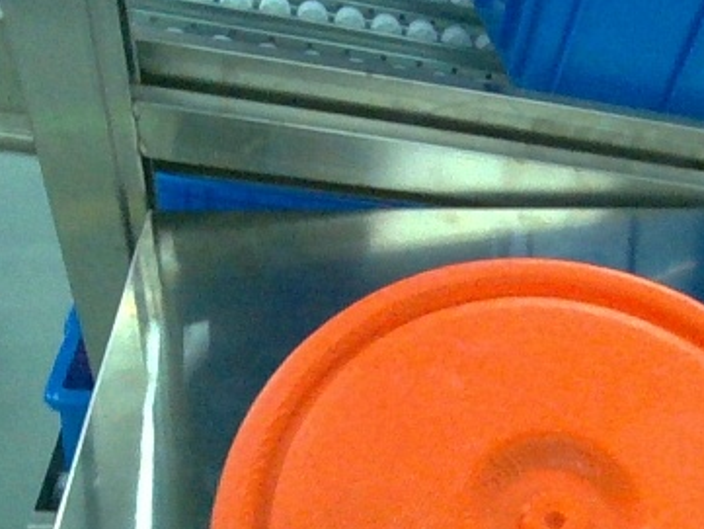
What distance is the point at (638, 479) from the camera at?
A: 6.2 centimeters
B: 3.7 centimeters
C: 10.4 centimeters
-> A: 6.2 centimeters
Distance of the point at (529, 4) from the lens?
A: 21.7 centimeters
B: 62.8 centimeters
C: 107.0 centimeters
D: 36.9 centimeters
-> B: 62.8 centimeters
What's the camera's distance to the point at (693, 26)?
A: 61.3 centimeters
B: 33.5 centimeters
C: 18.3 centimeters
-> A: 61.3 centimeters
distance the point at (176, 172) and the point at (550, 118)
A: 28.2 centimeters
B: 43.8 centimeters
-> A: 28.2 centimeters
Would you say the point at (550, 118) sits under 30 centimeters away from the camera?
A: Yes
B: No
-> B: No
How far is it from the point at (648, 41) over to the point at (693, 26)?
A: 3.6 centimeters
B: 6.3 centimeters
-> A: 3.6 centimeters
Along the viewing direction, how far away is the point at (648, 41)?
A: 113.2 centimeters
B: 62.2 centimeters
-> B: 62.2 centimeters
